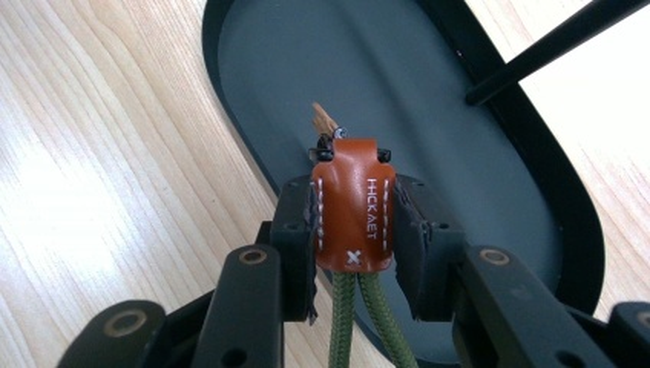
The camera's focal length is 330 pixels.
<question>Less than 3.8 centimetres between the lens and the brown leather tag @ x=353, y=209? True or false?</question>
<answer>false</answer>
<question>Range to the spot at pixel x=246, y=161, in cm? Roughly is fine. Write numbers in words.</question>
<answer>twenty-one centimetres</answer>
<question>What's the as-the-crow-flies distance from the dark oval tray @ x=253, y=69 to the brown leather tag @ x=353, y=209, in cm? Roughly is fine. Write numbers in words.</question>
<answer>sixteen centimetres</answer>
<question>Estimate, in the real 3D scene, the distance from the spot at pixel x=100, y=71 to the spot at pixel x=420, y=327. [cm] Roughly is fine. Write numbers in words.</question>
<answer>twenty-six centimetres</answer>
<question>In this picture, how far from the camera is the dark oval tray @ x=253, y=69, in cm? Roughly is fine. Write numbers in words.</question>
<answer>twenty-two centimetres</answer>
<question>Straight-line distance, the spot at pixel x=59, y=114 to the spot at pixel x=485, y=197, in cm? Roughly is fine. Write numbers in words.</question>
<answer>twenty-eight centimetres</answer>
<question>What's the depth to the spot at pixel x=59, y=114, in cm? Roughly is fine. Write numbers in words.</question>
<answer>twenty-one centimetres</answer>
